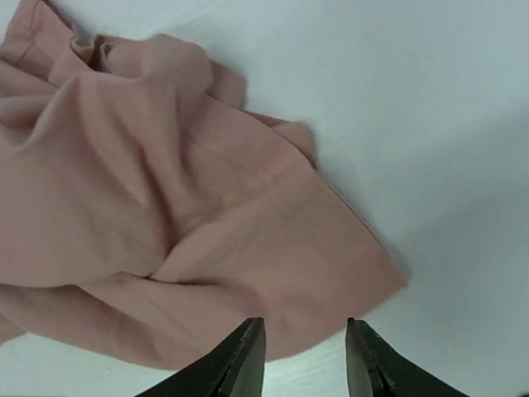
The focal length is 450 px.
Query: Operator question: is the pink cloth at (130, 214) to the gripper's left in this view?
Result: Yes.
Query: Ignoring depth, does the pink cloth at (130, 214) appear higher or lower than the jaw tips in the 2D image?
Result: In the 2D image, the pink cloth at (130, 214) appears higher than the jaw tips.
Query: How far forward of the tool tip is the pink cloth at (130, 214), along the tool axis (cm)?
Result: 9.0 cm ahead.
